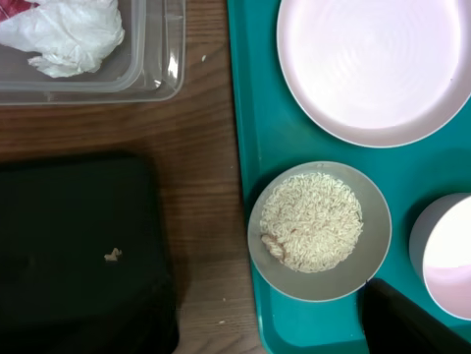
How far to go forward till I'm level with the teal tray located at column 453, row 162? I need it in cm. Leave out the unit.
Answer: 21.7
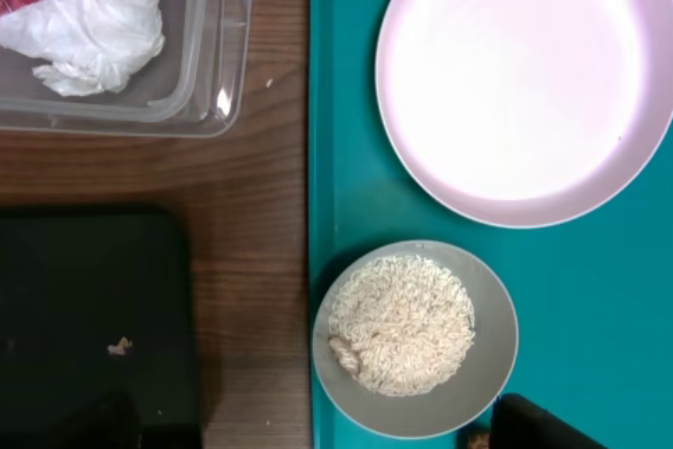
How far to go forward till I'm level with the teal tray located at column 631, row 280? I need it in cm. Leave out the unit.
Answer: 20.1
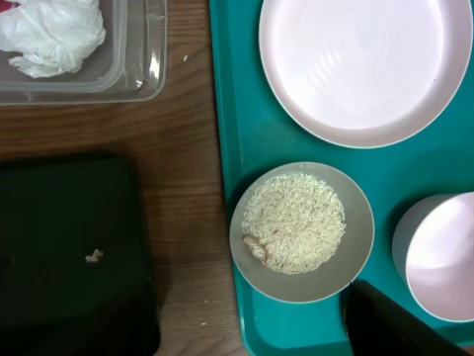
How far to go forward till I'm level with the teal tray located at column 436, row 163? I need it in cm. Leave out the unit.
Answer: 21.7
